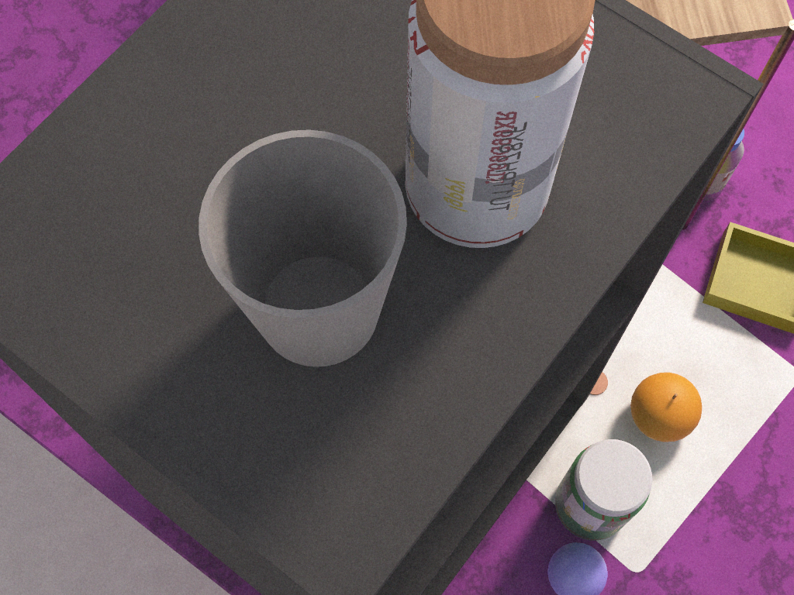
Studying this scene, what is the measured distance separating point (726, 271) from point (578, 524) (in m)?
0.302

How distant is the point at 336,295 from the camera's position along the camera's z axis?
1.610 feet

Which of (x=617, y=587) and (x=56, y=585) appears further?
(x=56, y=585)

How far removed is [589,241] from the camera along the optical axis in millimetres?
505

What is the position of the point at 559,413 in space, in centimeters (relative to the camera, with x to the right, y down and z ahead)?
(14.8, 10.5, 101.4)

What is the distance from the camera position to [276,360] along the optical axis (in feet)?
1.587

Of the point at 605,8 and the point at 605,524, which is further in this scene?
the point at 605,524

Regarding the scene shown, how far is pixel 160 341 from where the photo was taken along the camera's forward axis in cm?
48.7

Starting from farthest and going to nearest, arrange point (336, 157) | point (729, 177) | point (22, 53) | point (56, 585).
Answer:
point (56, 585)
point (22, 53)
point (729, 177)
point (336, 157)

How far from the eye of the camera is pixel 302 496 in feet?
1.515

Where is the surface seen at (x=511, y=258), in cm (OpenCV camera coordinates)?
(5.1, -1.8, 50.2)

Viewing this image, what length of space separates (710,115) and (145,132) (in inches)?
10.54

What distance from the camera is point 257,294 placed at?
47.7 cm

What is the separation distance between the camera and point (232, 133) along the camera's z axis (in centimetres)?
52.5

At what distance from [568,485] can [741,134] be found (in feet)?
1.208

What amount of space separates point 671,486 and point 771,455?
0.320ft

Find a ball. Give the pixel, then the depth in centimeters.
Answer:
(577, 570), 92.3 centimeters

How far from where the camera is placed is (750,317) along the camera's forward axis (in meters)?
1.054

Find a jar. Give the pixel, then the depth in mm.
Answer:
(603, 490), 880 mm
